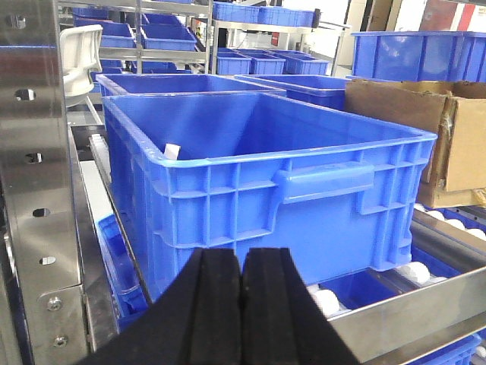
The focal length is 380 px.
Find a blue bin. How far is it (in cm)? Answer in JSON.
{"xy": [272, 171], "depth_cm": 33.3}
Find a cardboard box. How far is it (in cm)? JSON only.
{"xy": [449, 109], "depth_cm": 61.4}
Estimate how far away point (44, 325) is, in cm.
32.0
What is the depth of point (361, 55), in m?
1.24
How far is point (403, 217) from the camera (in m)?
0.44
